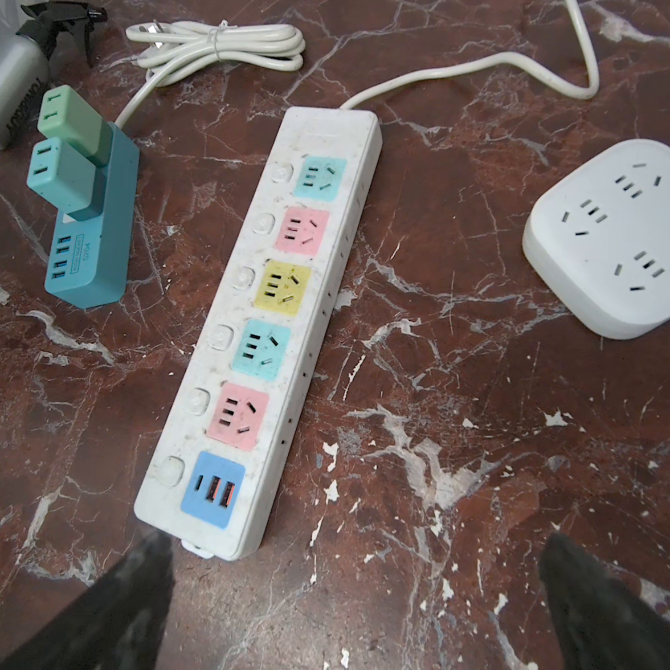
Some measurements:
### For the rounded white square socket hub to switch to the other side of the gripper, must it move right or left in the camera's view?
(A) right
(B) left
(B)

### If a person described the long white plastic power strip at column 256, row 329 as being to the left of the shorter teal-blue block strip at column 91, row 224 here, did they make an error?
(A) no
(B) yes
(B)

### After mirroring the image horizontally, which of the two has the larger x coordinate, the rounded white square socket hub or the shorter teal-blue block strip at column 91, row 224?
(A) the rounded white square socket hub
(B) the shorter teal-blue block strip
(B)

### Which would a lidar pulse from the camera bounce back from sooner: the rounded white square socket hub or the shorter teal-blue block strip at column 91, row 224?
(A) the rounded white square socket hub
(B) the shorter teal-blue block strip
(A)

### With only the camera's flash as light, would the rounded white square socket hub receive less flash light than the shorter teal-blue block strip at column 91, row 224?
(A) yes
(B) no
(B)

